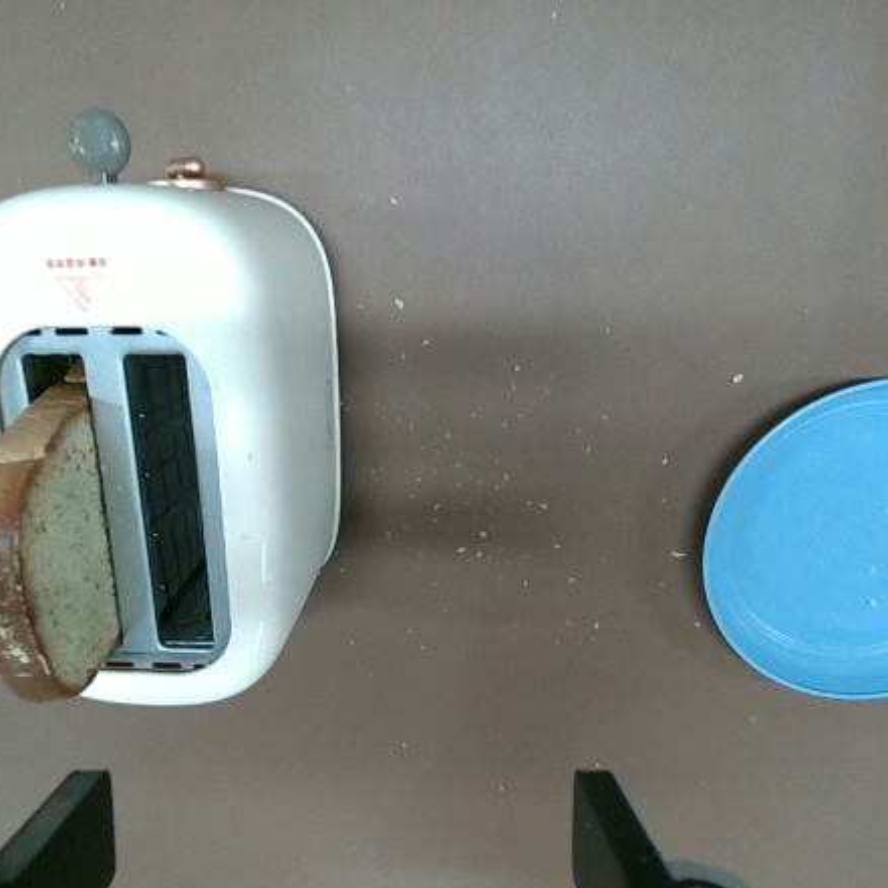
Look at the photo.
Pretend the robot grabs the blue plate near (868,552) and brings it to the tan bread slice. Does the gripper carry it left or right in the frame?
Left.
So in this frame, is the toaster off to the right or the left of the gripper?
Left.
Quick check: if the gripper pushes 0.6 m straight ahead, do the fingertips go beyond the blue plate near (868,552)? Yes or no?
Yes.
in the photo, does the toaster have to go down or up to get to the blue plate near (868,552)?
Down.
To be placed on the tan bread slice, does the toaster have to go down or up in the frame?
Down.
When the blue plate near (868,552) is the comparison point, does the toaster sit closer to the camera or farther from it?
Closer.
do the fingertips undershoot the tan bread slice when the gripper goes 0.2 m forward? Yes or no?
No.
